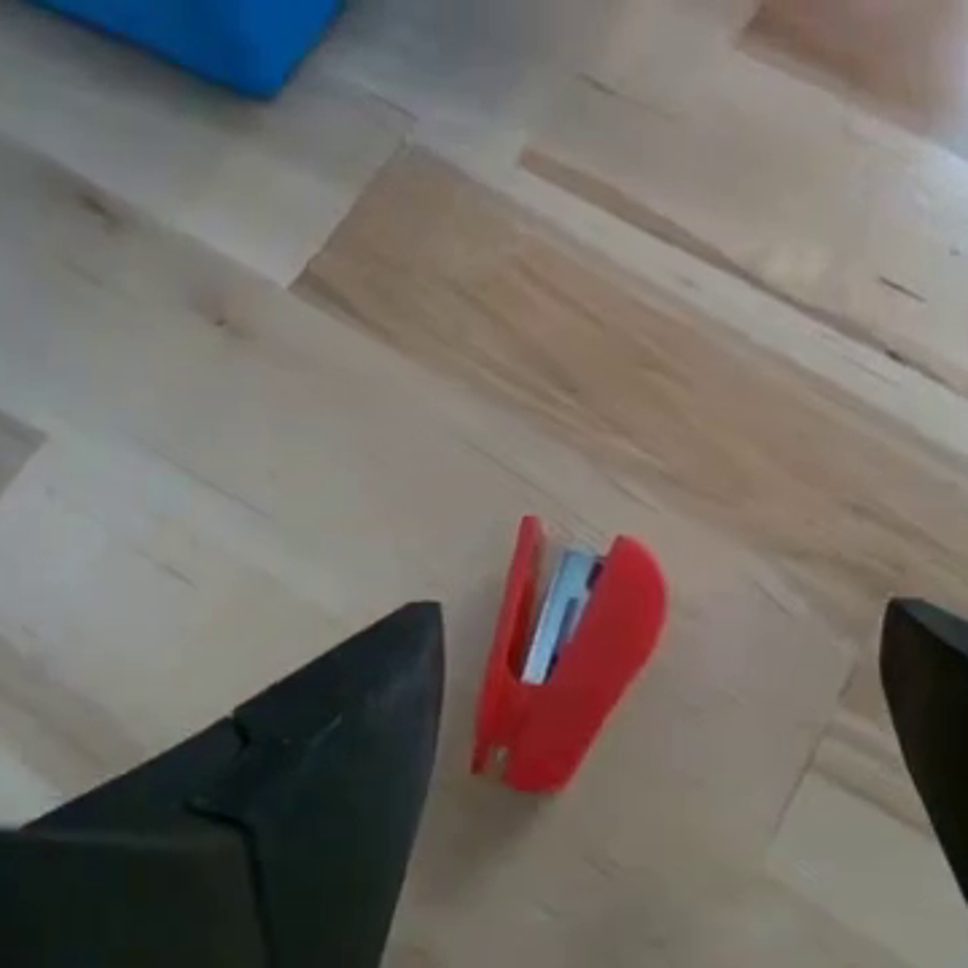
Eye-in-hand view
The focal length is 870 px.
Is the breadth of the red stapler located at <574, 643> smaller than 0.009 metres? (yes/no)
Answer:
no
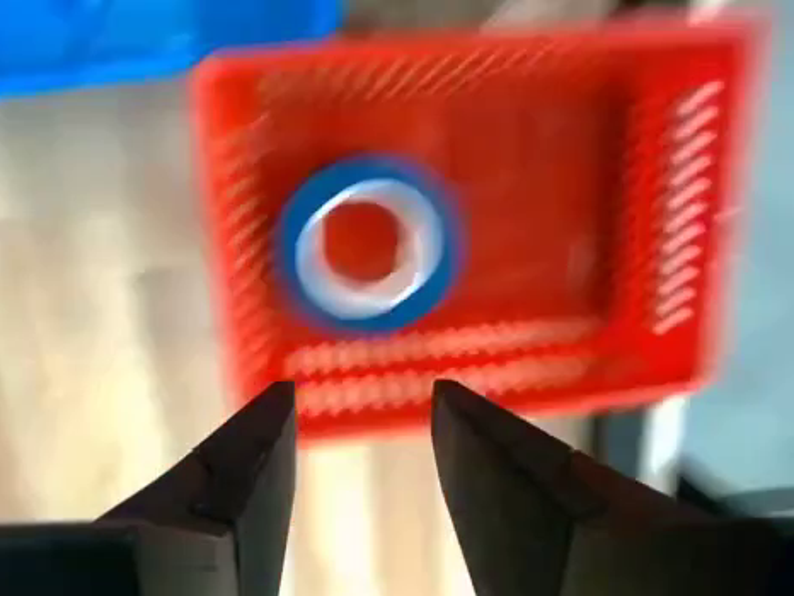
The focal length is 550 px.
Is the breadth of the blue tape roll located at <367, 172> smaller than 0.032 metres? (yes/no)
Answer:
no
